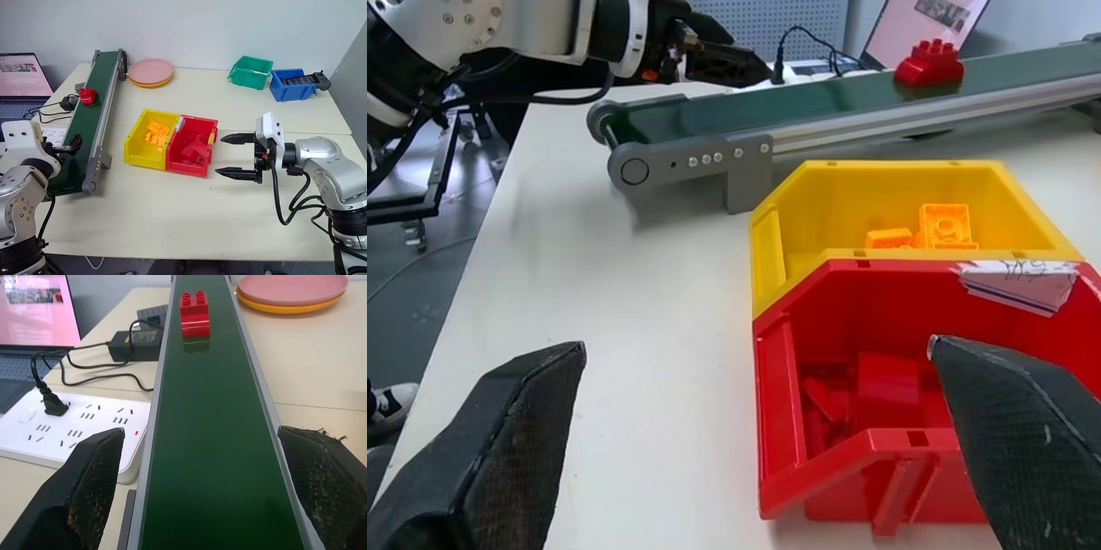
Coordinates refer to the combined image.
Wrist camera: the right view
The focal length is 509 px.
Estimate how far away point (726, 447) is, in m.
0.264
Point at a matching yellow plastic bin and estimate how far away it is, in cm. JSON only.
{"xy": [799, 211], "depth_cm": 36.9}
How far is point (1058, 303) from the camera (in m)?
0.262
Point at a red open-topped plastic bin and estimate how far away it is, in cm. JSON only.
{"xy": [816, 438], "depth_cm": 25.6}
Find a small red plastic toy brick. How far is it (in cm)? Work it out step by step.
Pixel: (928, 63)
Opposite edges: (896, 67), (959, 61)
Apparent size = √((959 - 896)² + (67 - 61)²) = 63 px
Real size ≈ 6.2 cm
Depth = focal length × real size / apparent size = 509 × 6.2 / 63 = 50.1 cm
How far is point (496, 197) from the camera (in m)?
0.475
